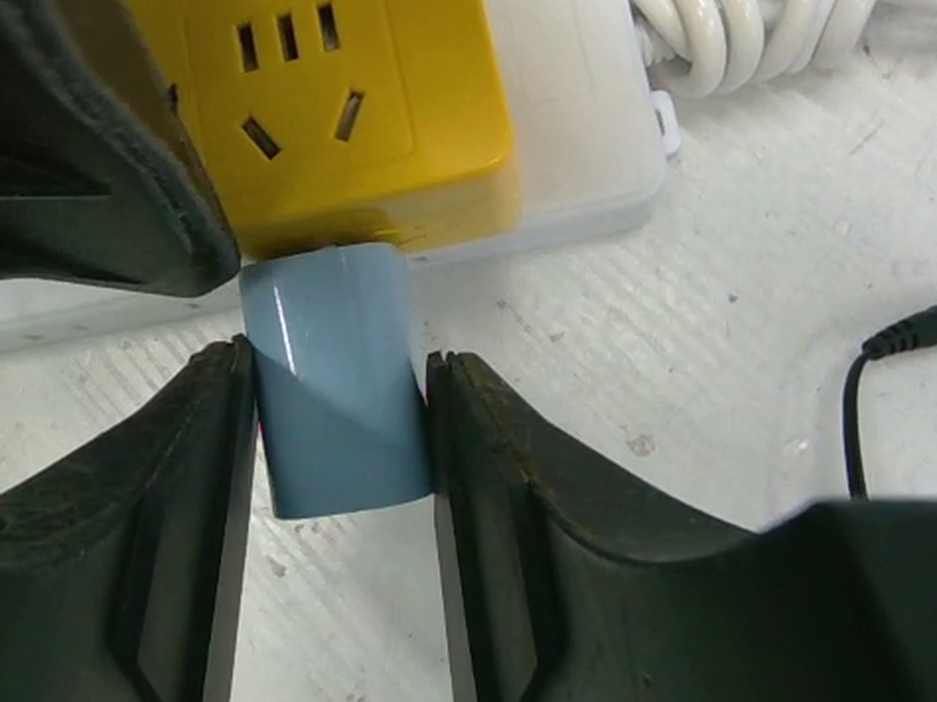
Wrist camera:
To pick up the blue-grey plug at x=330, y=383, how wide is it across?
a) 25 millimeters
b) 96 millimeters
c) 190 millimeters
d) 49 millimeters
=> a
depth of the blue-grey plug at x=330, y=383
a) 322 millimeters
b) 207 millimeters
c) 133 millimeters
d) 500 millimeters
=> c
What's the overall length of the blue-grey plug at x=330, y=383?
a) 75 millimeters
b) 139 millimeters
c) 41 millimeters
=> c
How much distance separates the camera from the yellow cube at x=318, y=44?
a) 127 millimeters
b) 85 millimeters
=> a
